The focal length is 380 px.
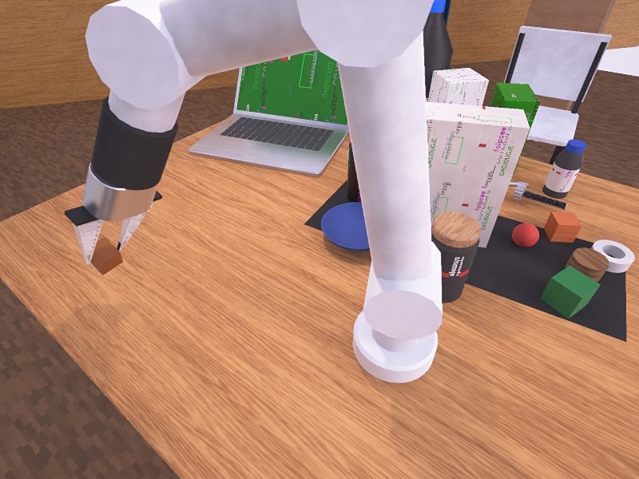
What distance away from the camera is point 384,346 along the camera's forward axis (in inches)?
18.17

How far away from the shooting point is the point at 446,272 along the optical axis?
1.680 feet

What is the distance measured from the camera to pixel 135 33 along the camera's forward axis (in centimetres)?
29.4

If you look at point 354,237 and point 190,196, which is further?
point 190,196

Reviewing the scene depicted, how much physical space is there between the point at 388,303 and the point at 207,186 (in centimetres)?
54.6

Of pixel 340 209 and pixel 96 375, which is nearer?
pixel 96 375

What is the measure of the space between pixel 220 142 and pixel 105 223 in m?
0.334

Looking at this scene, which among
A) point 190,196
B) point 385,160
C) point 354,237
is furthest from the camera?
point 190,196

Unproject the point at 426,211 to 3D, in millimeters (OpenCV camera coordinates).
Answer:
(96, -25, 341)

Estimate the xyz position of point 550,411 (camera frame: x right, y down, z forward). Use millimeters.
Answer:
(266, 198, 439)

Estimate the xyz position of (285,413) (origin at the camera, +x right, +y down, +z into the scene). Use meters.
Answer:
(-0.039, 0.201, 0.442)

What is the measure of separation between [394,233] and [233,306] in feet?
1.019

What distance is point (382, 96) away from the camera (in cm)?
26.6

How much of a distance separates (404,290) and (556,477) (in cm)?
25.1

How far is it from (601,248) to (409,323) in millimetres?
424

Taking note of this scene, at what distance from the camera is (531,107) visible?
0.725m

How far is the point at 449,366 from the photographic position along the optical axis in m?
0.483

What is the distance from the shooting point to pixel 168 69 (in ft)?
1.009

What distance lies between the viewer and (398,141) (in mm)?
286

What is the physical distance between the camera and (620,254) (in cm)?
61.4

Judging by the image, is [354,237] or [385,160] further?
[354,237]

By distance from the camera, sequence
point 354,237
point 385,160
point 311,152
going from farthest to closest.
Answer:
point 311,152 → point 354,237 → point 385,160

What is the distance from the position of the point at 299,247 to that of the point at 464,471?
0.392 meters
